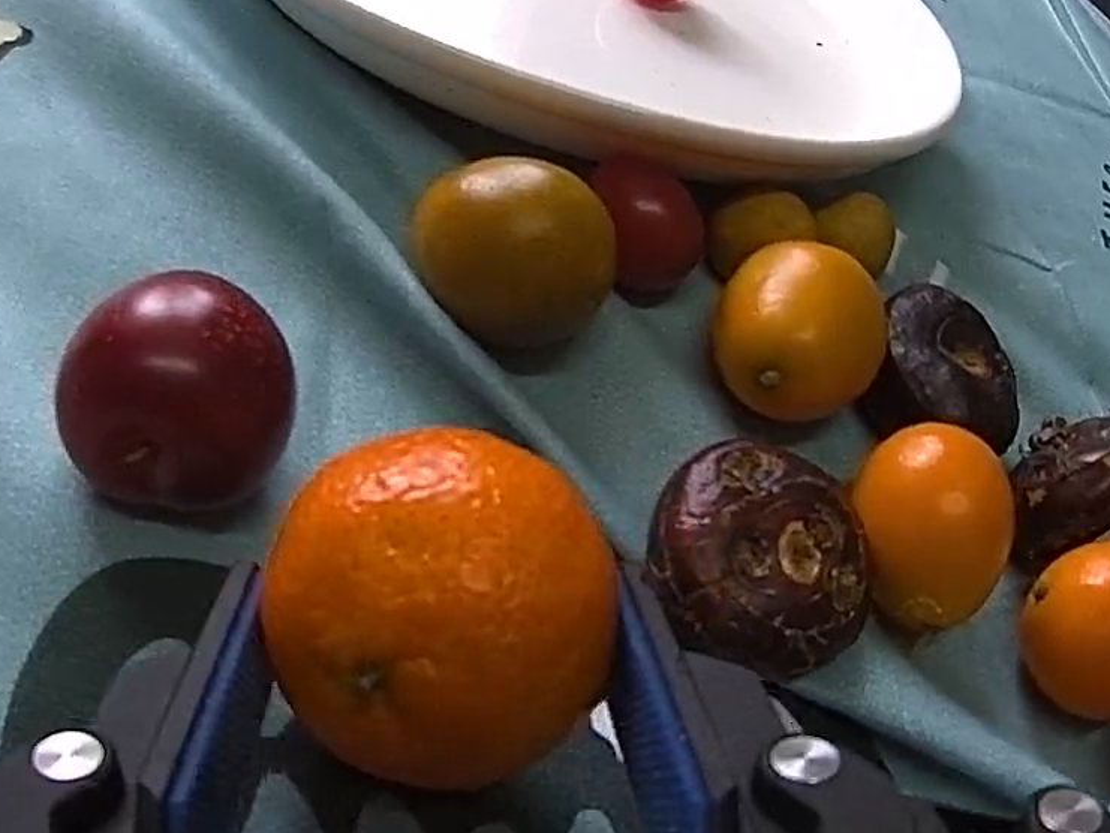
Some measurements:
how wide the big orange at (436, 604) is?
Somewhere near 4.2 centimeters.
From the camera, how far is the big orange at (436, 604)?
Roughly 9.8 centimeters.
